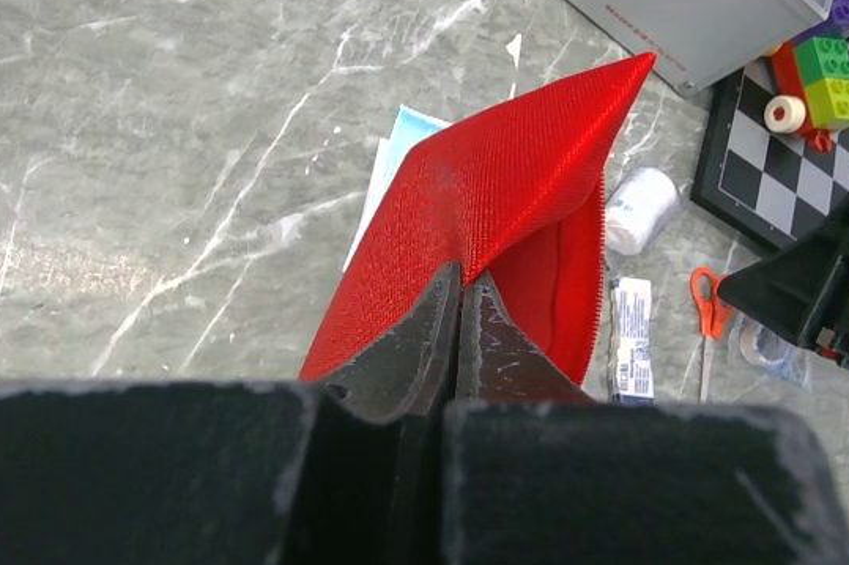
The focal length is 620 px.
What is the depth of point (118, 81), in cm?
29.1
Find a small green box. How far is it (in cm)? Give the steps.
Position in the image: (821, 59)
Opposite edges: (820, 37), (827, 77)
Size in pixels = sqrt((827 - 820)^2 + (77 - 37)^2) = 41 px
Actual size ≈ 3.0 cm
Depth = focal length * actual size / size in pixels = 620 * 3.0 / 41 = 45.4 cm
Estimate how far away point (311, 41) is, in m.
0.341
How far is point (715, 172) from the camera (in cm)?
42.9
